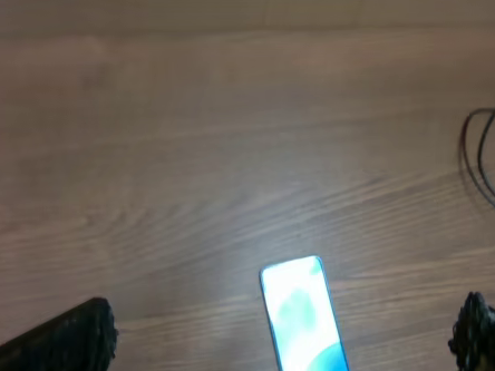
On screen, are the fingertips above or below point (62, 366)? The fingertips appear above point (62, 366) in the shot.
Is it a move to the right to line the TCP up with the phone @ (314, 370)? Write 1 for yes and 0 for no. 1
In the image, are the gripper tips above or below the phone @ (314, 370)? In the image, the gripper tips are above the phone @ (314, 370).
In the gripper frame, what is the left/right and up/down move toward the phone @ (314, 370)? Move 2.6 centimetres right and 28.3 centimetres down.
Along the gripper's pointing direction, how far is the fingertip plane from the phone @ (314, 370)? Estimated 20.1 centimetres.
